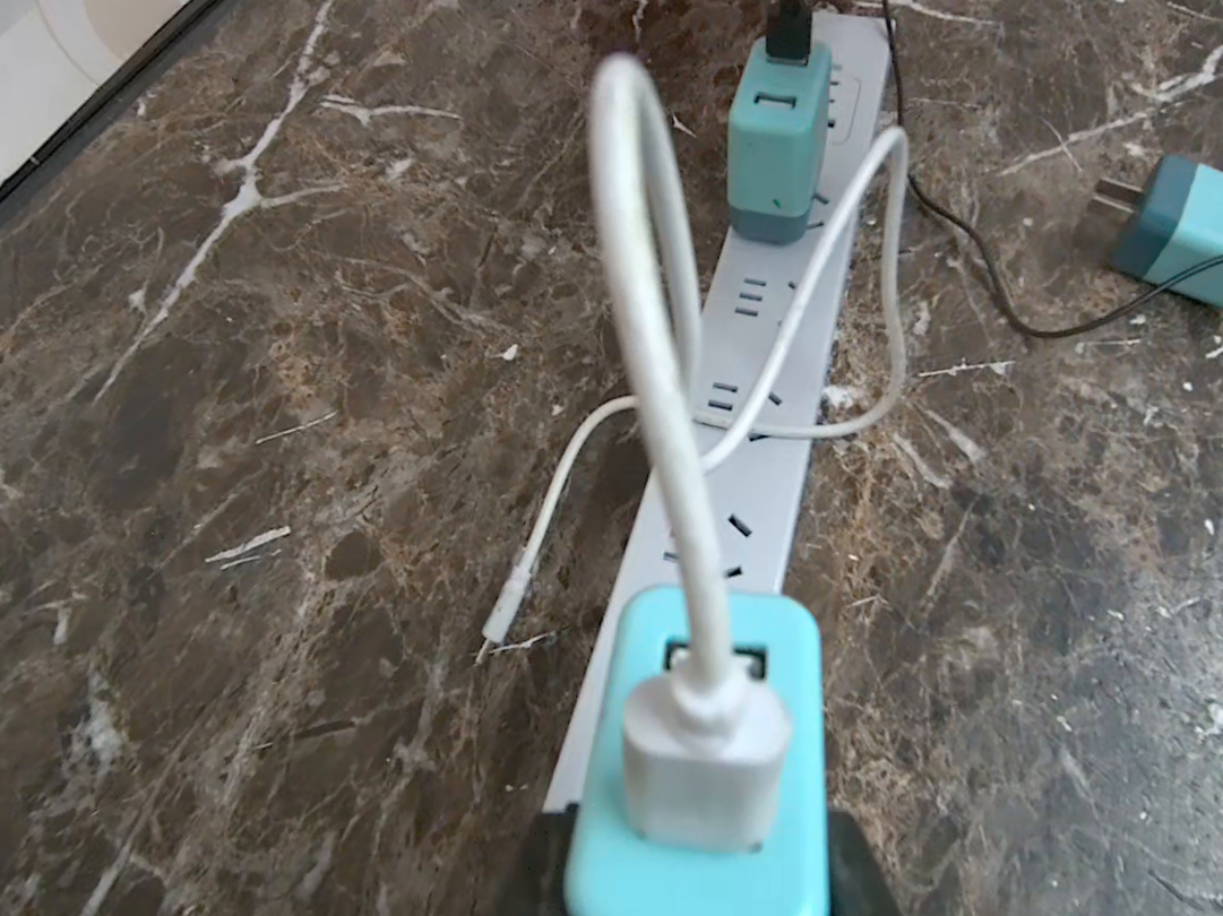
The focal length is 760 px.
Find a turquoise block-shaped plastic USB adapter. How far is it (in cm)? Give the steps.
Pixel: (777, 119)
Opposite edges: (729, 138), (825, 145)
Apparent size = sqrt((825 - 729)**2 + (145 - 138)**2) = 96 px
Physical size ~ 3.0 cm
Depth = focal length * physical size / apparent size = 760 * 3.0 / 96 = 23.8 cm
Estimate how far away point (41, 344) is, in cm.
29.2
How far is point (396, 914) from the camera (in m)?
0.191
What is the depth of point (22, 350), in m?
0.291
